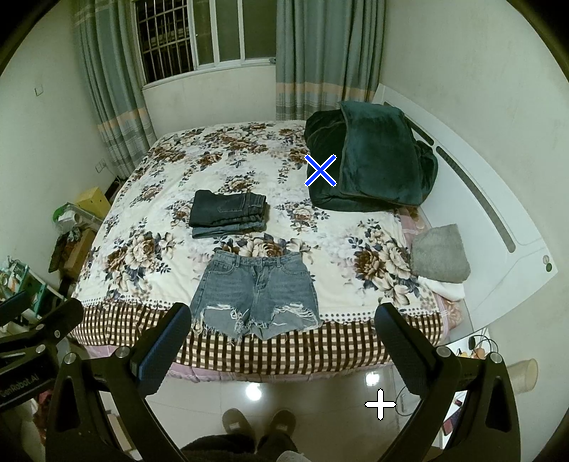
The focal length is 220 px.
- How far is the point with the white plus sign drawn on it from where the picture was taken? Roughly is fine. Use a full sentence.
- Looking through the camera, the point with the white plus sign drawn on it is about 835 millimetres away.
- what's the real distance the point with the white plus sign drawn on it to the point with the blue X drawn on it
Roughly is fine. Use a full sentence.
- Going straight from the point with the white plus sign drawn on it to the point with the blue X drawn on it covers 1276 millimetres.
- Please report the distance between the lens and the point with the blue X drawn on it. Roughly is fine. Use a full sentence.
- The range from the camera to the point with the blue X drawn on it is 1016 millimetres.
